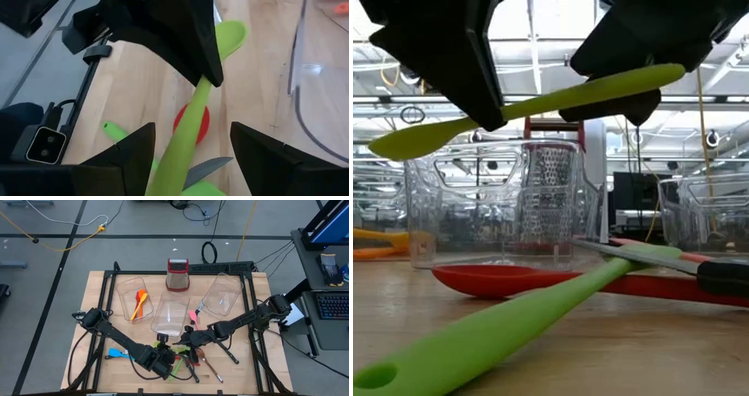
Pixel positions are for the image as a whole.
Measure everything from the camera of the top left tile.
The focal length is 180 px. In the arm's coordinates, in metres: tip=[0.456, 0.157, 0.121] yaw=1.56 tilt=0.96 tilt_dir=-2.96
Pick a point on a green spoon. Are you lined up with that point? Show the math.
Green spoon: pixel (204, 89)
Spot straight below the gripper: (192, 129)
Error right in the picture ≈ 0.010 m
Error up in the picture ≈ 0.032 m
Picture right, in the arm's axes = (cos(yaw), sin(yaw)) = (cos(1.56), sin(1.56)) = (0.011, 1.000)
Picture up, in the arm's axes = (-sin(yaw), cos(yaw)) = (-1.000, 0.011)
Move = error right × picture right + error up × picture up = 0.010 × (0.011, 1.000) + 0.032 × (-1.000, 0.011) = (-0.032, 0.010) m
Target = tip + move = (0.456, 0.157) + (-0.032, 0.010) = (0.424, 0.167) m
Distance to move = √((-0.032)² + 0.010²) = 0.034 m
Lined up (within 0.02 m)? 0.034 ≥ 0.02, so no
